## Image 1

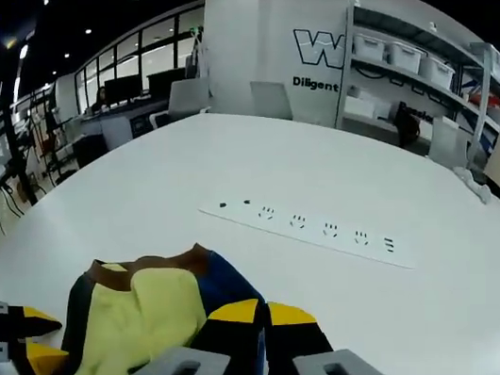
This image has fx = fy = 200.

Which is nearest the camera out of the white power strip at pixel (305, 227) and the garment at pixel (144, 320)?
The garment
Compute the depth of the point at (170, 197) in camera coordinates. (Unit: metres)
0.288 m
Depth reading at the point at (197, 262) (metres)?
0.153 m
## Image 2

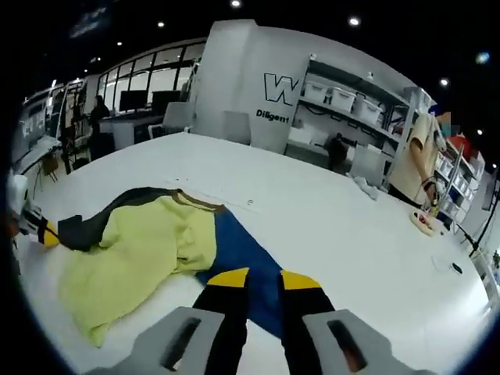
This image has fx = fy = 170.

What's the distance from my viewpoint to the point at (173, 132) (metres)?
1.909 m
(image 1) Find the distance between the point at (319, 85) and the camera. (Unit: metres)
1.990 m
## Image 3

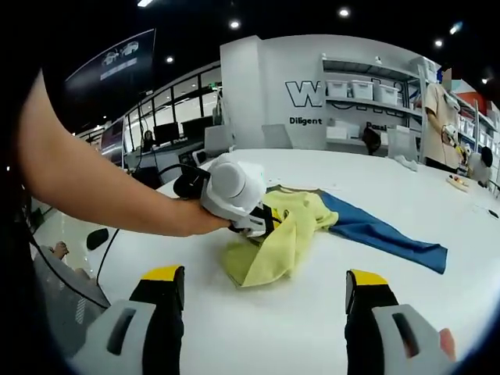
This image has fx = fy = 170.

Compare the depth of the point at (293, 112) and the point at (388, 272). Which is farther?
The point at (293, 112)
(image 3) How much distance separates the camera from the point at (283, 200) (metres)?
0.446 m
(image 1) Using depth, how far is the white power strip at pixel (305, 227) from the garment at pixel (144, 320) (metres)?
0.198 m
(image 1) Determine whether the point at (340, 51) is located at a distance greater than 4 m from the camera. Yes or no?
No
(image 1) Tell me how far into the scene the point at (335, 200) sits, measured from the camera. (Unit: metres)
0.282 m
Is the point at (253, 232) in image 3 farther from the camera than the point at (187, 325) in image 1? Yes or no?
Yes
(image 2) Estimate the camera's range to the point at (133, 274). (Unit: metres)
0.160 m
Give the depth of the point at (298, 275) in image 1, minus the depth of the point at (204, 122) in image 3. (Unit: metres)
-2.965 m
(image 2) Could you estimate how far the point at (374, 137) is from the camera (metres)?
2.068 m
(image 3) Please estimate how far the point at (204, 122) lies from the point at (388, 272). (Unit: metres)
3.684 m
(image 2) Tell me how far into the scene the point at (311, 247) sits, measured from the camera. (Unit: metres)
0.332 m
